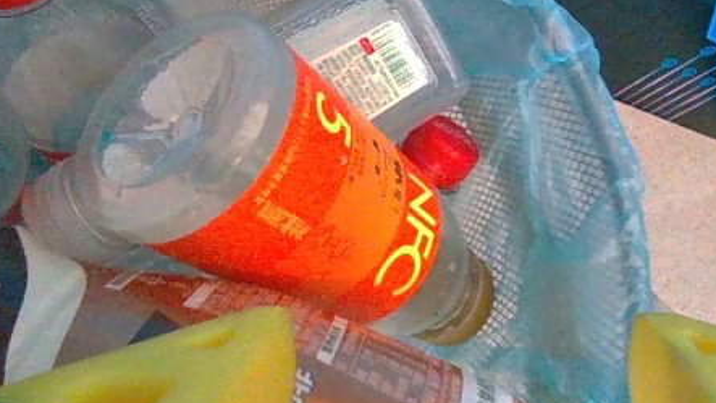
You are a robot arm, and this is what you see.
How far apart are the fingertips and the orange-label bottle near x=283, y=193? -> 6.2 centimeters
